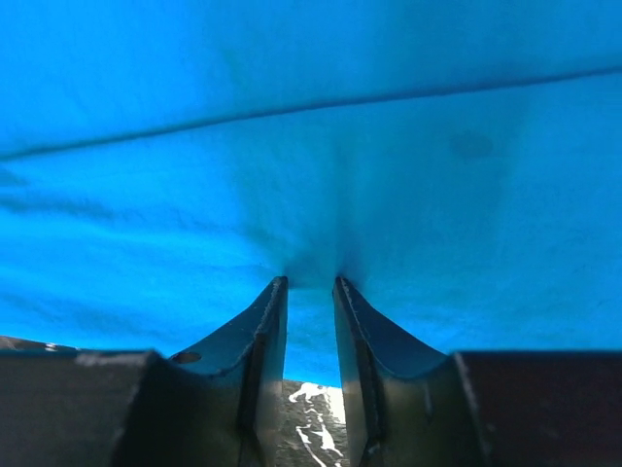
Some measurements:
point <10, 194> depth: 15.7 centimeters.
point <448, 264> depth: 13.1 centimeters.
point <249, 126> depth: 12.3 centimeters.
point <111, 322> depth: 18.5 centimeters.
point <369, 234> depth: 13.2 centimeters.
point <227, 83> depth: 11.9 centimeters.
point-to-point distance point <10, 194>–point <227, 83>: 11.1 centimeters.
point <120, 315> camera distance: 18.1 centimeters.
